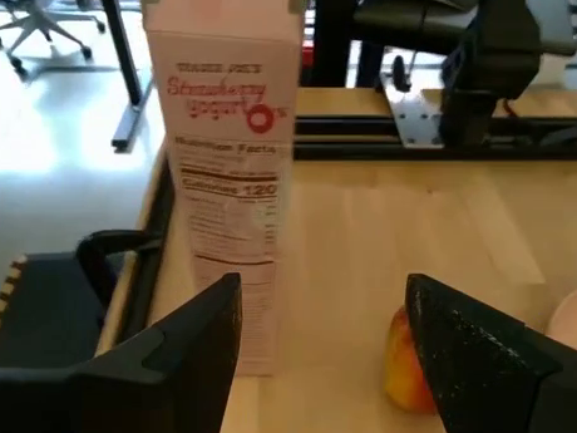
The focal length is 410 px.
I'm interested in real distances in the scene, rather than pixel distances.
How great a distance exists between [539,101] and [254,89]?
62.0 centimetres

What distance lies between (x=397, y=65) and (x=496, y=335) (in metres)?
0.614

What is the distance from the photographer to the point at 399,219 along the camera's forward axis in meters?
0.450

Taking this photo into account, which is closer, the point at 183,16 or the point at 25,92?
the point at 183,16

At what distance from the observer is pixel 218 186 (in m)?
0.170

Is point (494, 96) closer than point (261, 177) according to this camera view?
No

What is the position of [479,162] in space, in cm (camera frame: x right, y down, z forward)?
(24.5, -6.9, 52.0)

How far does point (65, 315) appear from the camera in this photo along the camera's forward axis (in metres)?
1.254

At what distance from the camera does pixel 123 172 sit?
5.795 feet

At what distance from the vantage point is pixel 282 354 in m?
0.343

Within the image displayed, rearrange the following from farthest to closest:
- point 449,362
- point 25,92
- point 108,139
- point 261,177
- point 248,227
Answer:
point 25,92 > point 108,139 > point 248,227 > point 261,177 > point 449,362

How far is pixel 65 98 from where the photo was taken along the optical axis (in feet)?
7.150

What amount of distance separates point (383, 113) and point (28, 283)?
130.7cm

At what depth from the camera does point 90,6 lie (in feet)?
9.222

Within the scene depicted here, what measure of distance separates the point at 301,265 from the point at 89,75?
2.425 meters

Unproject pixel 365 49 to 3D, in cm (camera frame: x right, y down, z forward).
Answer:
(14.7, -31.7, 77.3)

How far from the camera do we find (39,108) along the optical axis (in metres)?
2.107

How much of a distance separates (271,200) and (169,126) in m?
0.052

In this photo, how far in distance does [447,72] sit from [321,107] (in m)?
0.174

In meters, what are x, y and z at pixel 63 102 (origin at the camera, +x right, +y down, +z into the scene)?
(-1.204, -0.610, 2.150)

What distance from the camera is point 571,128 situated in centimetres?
52.5

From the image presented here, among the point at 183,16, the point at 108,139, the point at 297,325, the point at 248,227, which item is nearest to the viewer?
the point at 183,16

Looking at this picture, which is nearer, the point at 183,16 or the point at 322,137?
the point at 183,16
